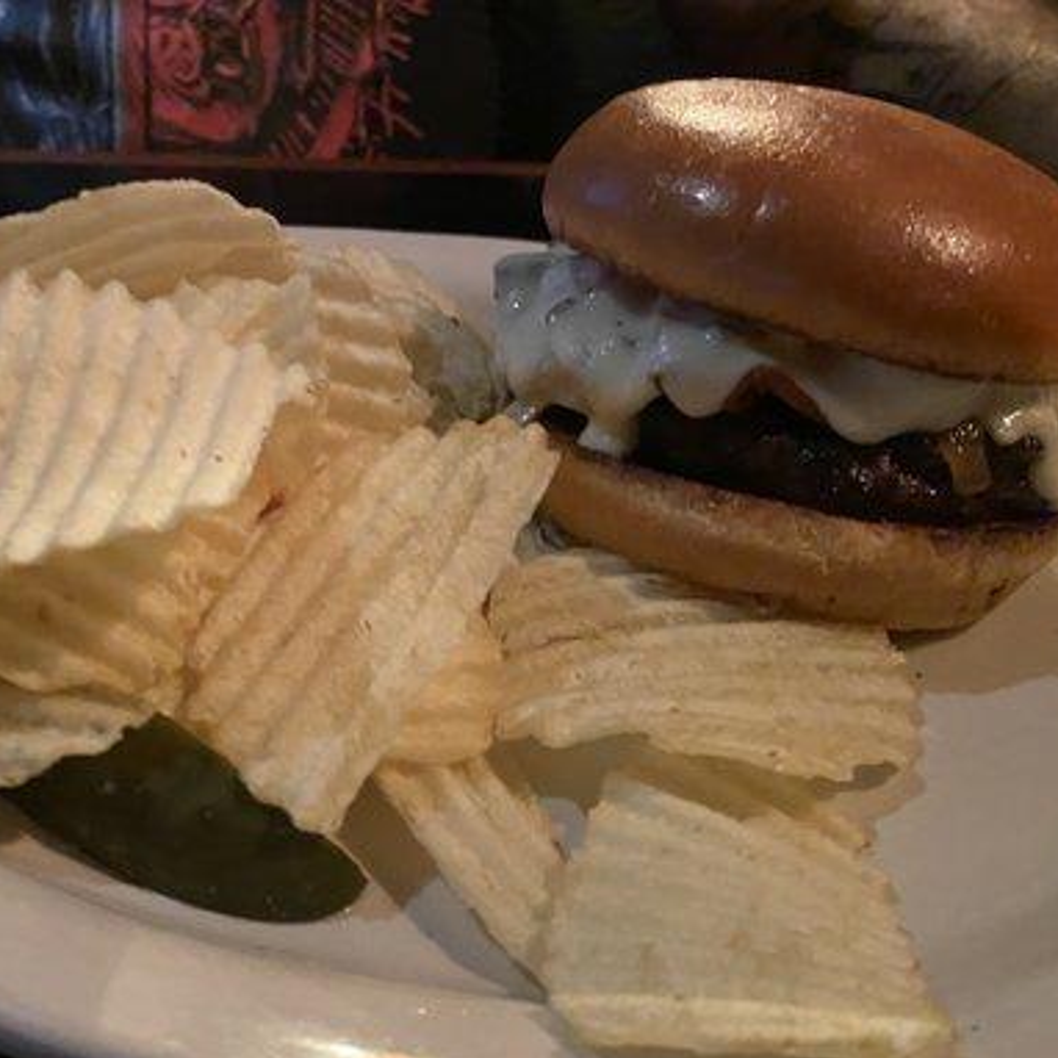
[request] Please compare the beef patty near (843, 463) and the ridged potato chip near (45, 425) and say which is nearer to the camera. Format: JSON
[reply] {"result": "ridged potato chip"}
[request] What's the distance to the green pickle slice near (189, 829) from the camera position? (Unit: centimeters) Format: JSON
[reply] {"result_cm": 39.9}
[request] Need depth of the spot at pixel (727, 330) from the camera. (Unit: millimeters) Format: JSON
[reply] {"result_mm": 476}
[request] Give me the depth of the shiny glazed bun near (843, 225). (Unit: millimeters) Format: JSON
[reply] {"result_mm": 461}
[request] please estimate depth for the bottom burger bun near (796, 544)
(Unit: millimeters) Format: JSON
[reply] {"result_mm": 476}
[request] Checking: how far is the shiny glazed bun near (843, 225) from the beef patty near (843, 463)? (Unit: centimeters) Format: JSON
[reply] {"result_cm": 4.4}
